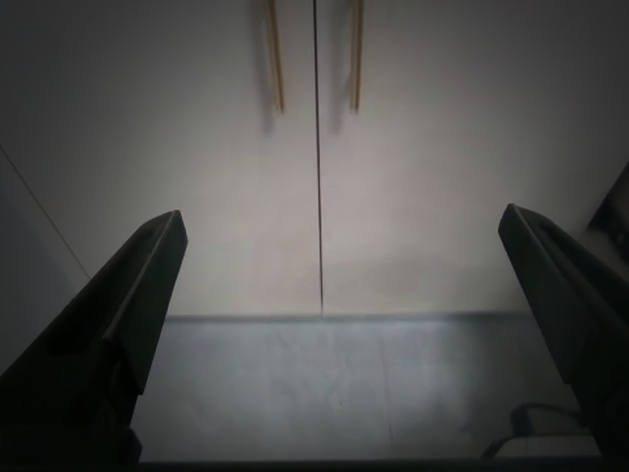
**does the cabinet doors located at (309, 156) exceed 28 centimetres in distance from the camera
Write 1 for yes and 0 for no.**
1

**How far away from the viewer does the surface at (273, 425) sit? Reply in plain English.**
73.8 centimetres.

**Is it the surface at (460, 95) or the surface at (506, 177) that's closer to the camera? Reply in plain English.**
The surface at (460, 95).

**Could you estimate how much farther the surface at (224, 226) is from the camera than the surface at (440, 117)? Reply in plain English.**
Roughly 11.3 centimetres farther from the camera.

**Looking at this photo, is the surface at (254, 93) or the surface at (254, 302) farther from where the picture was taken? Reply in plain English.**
The surface at (254, 302) is farther.

